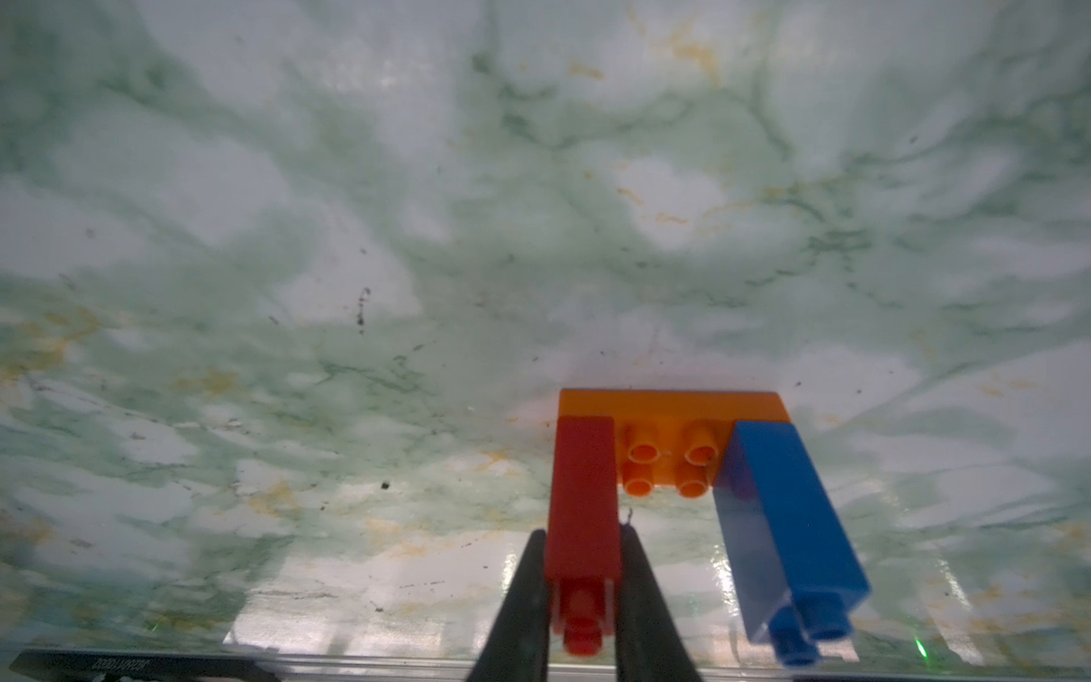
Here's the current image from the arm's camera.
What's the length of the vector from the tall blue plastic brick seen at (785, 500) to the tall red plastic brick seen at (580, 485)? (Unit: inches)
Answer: That's roughly 1.7 in.
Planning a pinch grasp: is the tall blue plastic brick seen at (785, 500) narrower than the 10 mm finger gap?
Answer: No
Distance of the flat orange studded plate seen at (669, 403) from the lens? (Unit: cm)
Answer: Somewhere near 10.3 cm.
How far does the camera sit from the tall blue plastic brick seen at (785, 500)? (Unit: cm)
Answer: 8.1 cm from the camera.
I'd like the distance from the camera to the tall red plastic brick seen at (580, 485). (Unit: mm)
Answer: Around 85 mm.
